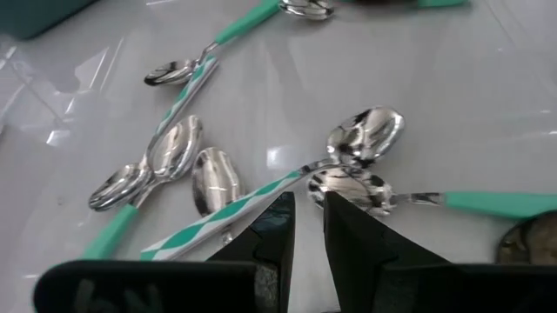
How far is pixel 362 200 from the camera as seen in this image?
177 millimetres

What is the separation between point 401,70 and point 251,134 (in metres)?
0.143

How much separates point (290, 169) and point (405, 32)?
7.10 inches

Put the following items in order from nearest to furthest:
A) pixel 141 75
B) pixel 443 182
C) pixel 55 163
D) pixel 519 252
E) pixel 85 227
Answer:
pixel 519 252, pixel 443 182, pixel 85 227, pixel 55 163, pixel 141 75

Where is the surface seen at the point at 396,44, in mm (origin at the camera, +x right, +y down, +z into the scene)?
(109, -107, 263)

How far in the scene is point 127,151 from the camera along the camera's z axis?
252mm

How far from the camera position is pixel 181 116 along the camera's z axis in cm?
26.3

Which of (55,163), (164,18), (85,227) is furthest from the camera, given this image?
(164,18)

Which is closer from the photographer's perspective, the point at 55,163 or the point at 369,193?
the point at 369,193

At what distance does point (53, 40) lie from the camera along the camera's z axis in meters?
0.375

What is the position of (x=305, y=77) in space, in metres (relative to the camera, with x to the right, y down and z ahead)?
(0.023, -0.075, 0.262)

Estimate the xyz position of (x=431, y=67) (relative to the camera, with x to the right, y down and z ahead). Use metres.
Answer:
(0.130, -0.079, 0.242)

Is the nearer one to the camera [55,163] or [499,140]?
[499,140]

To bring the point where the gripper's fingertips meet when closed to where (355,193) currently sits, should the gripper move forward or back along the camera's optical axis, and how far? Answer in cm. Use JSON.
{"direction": "forward", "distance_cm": 6.7}

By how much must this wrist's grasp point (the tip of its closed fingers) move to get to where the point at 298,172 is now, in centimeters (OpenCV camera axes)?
(0.3, -1.0, 8.8)

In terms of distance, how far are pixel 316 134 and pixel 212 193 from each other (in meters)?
0.093

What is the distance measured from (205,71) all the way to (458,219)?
24.7 cm

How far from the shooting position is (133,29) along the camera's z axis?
0.356m

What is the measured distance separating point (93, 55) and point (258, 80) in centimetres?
22.5

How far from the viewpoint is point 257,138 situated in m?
0.235

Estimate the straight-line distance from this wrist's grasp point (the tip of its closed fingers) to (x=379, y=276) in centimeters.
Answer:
5.3

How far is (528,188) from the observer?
7.02 inches

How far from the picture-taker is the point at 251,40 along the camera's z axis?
0.996 feet

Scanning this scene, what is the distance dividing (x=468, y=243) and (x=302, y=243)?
0.101m

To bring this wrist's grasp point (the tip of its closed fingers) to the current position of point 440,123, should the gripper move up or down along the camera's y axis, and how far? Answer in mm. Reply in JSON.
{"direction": "up", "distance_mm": 46}

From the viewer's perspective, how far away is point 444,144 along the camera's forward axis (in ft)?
0.668

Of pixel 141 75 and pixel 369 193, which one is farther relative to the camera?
pixel 141 75
